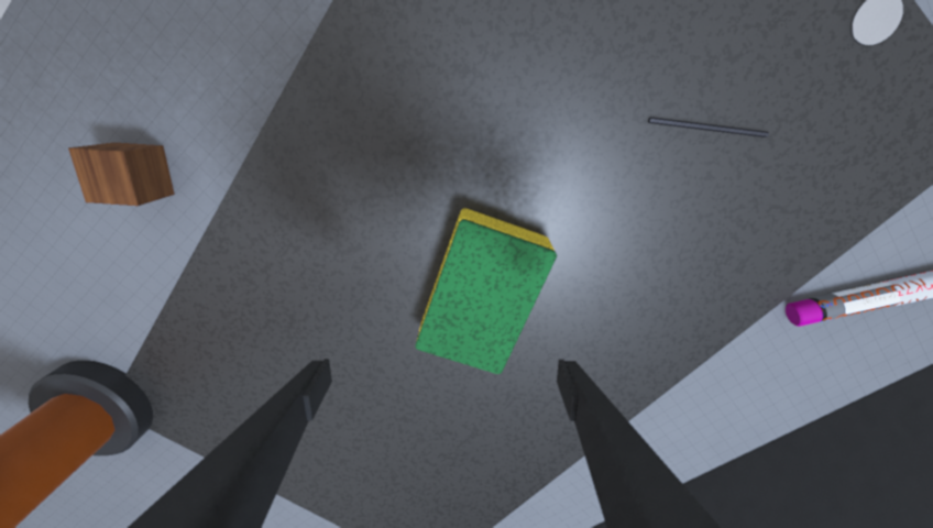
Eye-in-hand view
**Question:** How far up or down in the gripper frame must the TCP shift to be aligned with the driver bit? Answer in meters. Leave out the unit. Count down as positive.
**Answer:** -0.106

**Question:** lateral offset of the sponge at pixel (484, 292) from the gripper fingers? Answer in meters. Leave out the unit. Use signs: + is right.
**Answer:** 0.023

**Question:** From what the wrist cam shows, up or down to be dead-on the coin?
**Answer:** up

